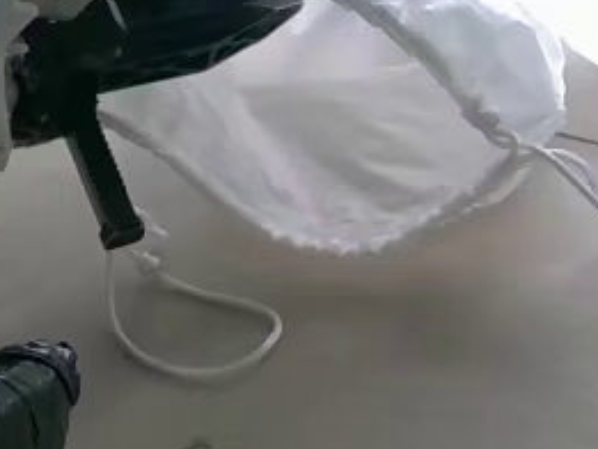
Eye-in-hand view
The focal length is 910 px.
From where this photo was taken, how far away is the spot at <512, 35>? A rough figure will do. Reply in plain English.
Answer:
The photo places the spot at <512, 35> at a depth of 11 in.
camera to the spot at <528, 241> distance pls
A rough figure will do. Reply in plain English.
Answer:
From the lens, the spot at <528, 241> is about 12 in away.
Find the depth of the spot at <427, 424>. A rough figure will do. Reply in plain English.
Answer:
The spot at <427, 424> has a depth from the camera of 9 in.
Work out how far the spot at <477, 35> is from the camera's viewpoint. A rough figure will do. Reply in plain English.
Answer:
The spot at <477, 35> is at a depth of 11 in.
